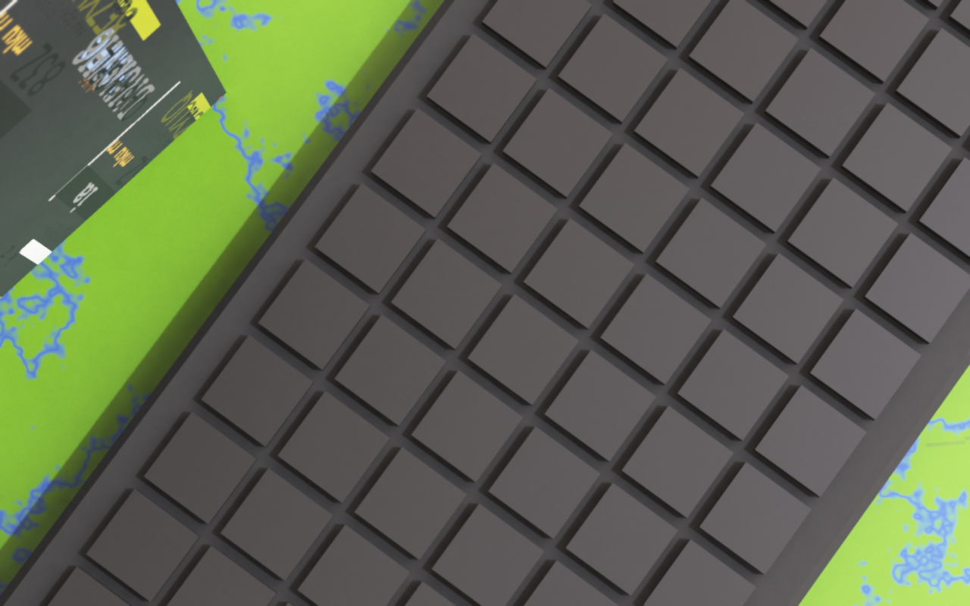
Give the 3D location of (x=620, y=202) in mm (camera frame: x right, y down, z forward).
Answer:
(27, -20, 477)

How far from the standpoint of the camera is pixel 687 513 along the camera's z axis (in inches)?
18.54

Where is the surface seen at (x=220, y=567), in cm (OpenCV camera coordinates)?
(-5.2, 5.2, 47.0)

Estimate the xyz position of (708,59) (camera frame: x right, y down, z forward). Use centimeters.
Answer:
(4.5, -4.9, 48.0)

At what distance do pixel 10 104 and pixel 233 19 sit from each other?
11.6 cm

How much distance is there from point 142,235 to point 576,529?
109 millimetres

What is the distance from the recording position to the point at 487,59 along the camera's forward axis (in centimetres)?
48.0

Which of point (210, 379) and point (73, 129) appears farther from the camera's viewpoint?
point (210, 379)

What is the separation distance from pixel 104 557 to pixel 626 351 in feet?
0.365

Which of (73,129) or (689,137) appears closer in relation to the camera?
(73,129)

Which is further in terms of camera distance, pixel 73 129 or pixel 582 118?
pixel 582 118

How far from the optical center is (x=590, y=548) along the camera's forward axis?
47.0 cm

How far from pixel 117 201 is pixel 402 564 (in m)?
0.097

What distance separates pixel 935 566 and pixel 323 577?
0.126m

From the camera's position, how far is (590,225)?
1.574 ft

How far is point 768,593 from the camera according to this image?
1.550 feet

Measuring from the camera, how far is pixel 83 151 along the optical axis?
1.465 feet

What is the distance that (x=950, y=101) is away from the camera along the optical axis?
48.0cm

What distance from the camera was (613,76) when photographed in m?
0.480

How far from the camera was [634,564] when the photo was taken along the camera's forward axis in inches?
18.50
